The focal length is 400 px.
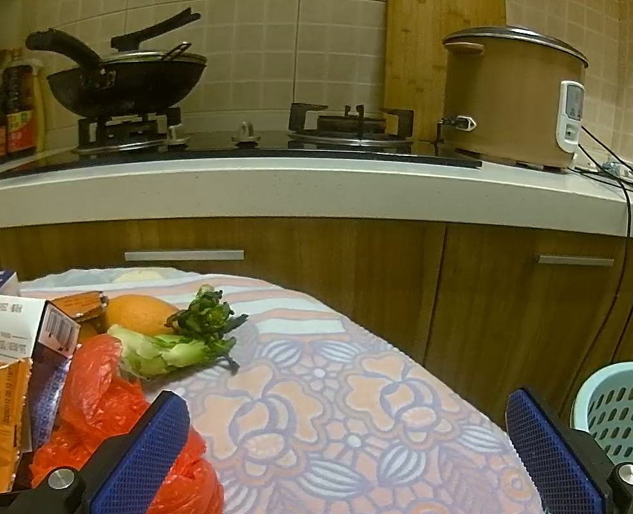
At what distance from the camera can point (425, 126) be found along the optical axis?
87.2 cm

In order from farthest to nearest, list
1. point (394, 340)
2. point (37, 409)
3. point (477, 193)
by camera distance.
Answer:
point (394, 340) > point (477, 193) > point (37, 409)

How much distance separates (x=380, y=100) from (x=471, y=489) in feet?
2.963

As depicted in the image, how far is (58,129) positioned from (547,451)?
3.880 ft

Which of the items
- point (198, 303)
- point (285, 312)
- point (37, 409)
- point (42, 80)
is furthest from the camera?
point (42, 80)

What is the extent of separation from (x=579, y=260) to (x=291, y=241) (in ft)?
1.249

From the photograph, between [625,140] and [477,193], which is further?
[625,140]

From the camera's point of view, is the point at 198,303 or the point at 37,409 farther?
the point at 198,303

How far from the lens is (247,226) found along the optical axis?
42.3cm

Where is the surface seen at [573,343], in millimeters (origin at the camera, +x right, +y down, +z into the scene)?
(397, 130, 508)

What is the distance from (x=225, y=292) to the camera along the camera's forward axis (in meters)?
0.358

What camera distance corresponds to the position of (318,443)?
0.679 feet

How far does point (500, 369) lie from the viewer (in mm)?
518

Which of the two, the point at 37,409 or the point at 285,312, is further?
the point at 285,312

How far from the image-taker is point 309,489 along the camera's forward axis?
6.99 inches

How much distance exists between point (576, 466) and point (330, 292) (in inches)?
15.79

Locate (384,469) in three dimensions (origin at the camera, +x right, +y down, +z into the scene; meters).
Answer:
(0.035, 0.115, 0.191)

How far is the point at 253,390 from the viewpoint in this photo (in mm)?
245

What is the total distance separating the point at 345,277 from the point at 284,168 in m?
0.145

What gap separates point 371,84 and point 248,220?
65.3 centimetres

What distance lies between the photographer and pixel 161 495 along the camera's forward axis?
0.128 meters

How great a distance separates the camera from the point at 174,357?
24.7cm

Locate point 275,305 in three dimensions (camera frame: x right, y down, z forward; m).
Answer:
(-0.036, 0.042, 0.341)
